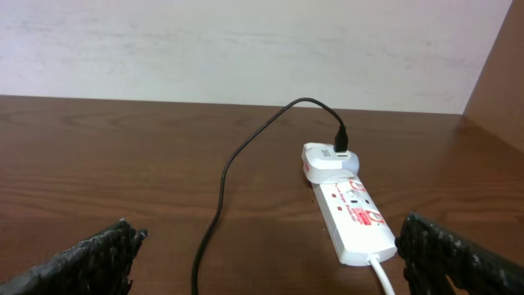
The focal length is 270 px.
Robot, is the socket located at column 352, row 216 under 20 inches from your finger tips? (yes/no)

yes

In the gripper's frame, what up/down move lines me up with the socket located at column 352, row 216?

5.1 inches down

